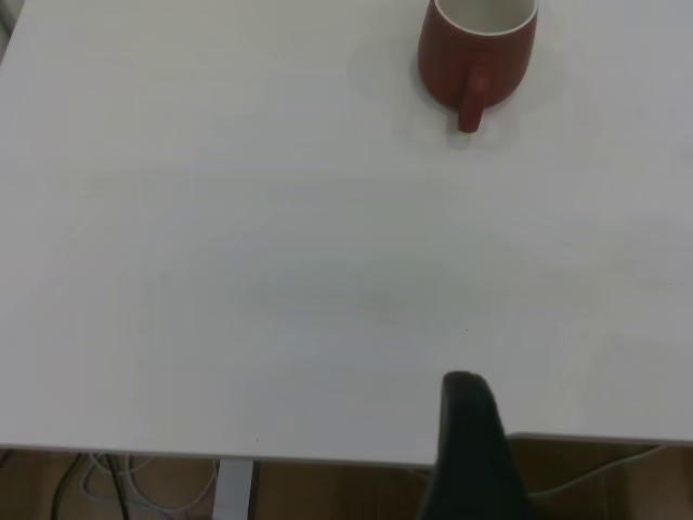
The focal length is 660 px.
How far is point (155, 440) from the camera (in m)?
0.434
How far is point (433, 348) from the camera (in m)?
0.454
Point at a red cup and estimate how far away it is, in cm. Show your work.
Pixel: (474, 43)
Edge pixels: (418, 66), (526, 66)
Size in the image = 526 − 418 = 108 px
Actual size ≈ 8.5 cm
Distance from the camera = focal length × actual size / size in the image = 660 × 8.5 / 108 = 51.9 cm
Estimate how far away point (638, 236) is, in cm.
48.4
